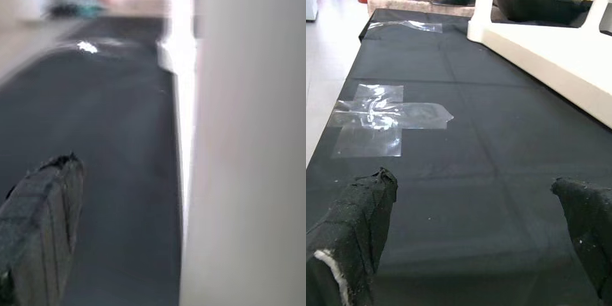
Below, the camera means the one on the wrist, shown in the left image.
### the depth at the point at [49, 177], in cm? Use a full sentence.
The distance from the camera to the point at [49, 177] is 8.5 cm.

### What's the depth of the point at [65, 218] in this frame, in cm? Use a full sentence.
Along the camera's viewing axis, the point at [65, 218] is 8.2 cm out.

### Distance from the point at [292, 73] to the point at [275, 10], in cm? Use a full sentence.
The estimated distance from the point at [292, 73] to the point at [275, 10] is 0.8 cm.

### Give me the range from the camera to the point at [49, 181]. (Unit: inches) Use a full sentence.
From where the picture was taken, the point at [49, 181] is about 3.3 in away.

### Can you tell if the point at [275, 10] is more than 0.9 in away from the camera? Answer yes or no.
yes

